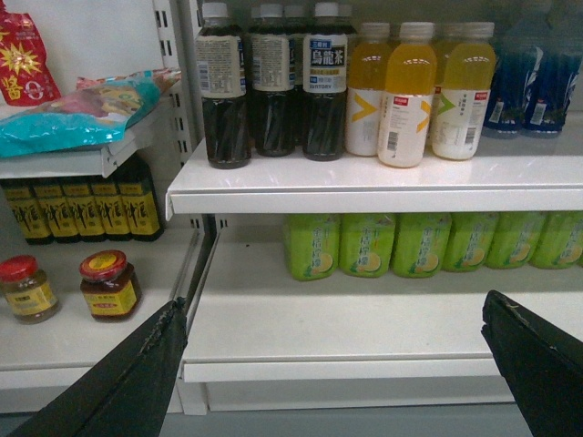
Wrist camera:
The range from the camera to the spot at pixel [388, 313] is 65cm.
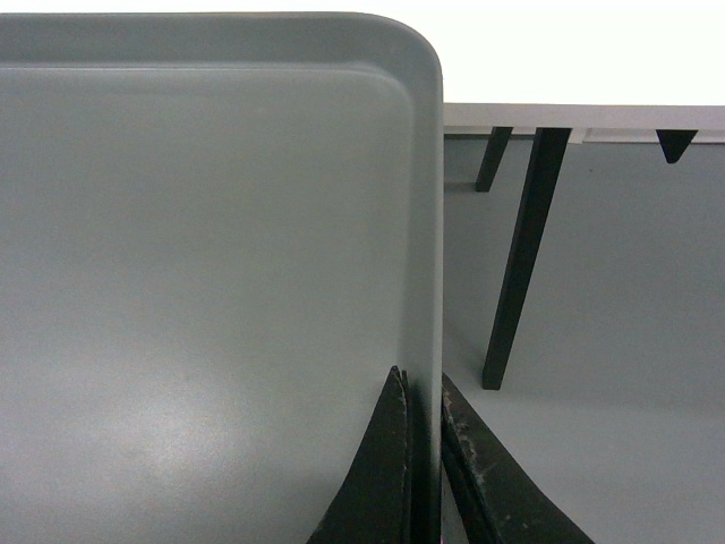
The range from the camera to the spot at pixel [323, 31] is 15cm.
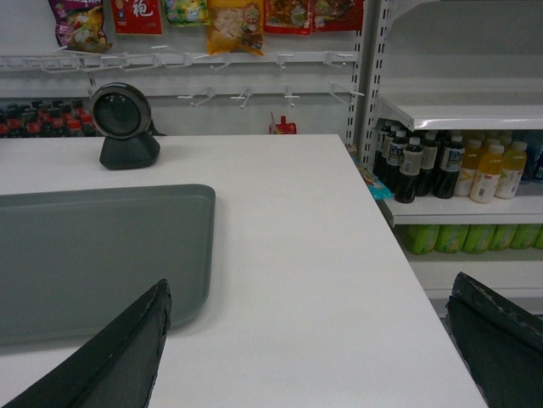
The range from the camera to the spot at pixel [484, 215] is 105cm.
